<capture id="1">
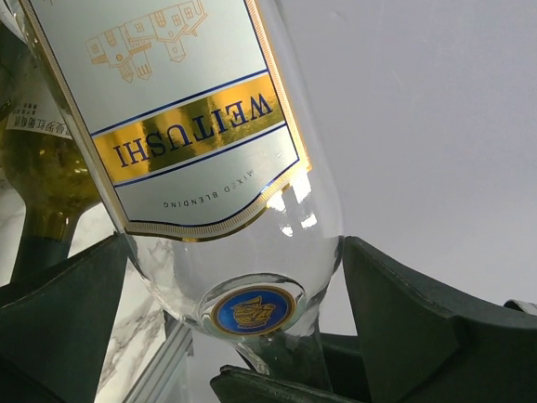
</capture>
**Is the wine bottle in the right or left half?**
left

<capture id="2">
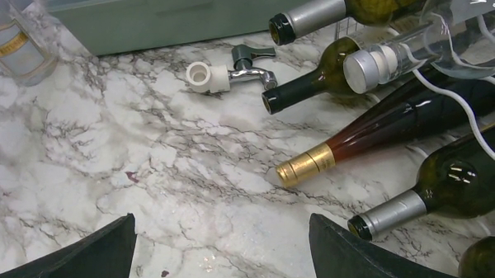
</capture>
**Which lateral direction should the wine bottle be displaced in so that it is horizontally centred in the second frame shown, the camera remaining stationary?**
left

